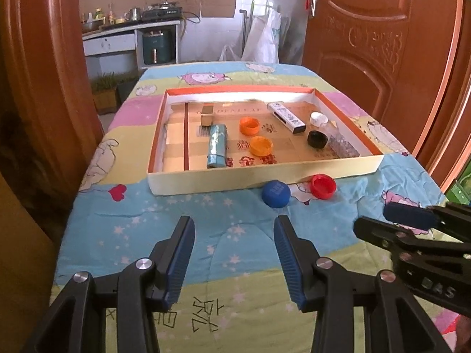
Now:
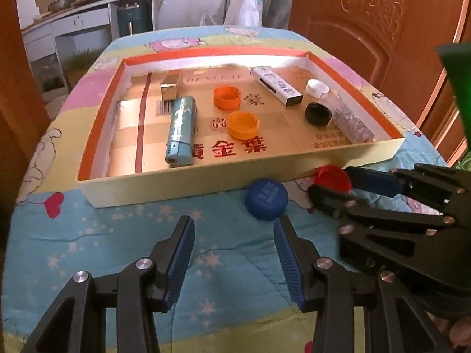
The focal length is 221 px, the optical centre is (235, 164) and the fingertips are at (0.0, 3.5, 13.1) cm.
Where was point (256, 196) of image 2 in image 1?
[269, 190]
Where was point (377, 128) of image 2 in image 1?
[363, 149]
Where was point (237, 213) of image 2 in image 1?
[256, 201]
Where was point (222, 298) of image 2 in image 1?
[245, 253]
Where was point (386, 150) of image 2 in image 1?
[369, 165]
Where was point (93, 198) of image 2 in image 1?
[155, 187]
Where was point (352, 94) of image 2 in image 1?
[347, 123]
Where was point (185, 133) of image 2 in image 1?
[221, 149]
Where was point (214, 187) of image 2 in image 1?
[240, 185]
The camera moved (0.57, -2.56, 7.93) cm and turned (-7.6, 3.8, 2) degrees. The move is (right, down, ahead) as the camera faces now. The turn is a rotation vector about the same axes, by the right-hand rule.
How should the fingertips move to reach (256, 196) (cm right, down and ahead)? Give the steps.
In image 1: (269, 190)
Lens distortion: small
Without the rotation = (269, 190) rotated by (7.6, -3.8, -2) degrees = (254, 160)
Disparity in y = 160 - 196 = -36 px
Pixels from centre = 160 - 164 = -4 px
Depth = (focal length * move down - pixels from centre * move ahead) / disparity = (221 * (-2.56) - (-4) * 7.93) / (-36) = (-565.76 - (-31.72)) / (-36) = -534.04 / (-36) = 14.8 cm
Right of the camera = (x - centre x) * depth / focal length = (256 - 235) * 14.8 / 221 = 1.4 cm
Down from the camera = (y - centre y) * depth / focal length = (196 - 164) * 14.8 / 221 = 2.1 cm
From the fingertips = (right, down, depth) - fingertips = (1.4, 2.1, 14.8) - (0.0, 3.5, 13.1) = (1.4, -1.4, 1.7) cm
Between the fingers? no
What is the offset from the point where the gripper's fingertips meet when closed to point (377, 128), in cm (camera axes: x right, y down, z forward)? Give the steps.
In image 1: (363, 149)
Lens distortion: too large to triangulate
Depth ≈ 22.0 cm
Right of the camera ≈ 16.7 cm
Down from the camera ≈ -4.2 cm
From the fingertips = (right, down, depth) - fingertips = (16.7, -4.2, 22.0) - (0.0, 3.5, 13.1) = (16.7, -7.7, 8.9) cm
Between the fingers? no
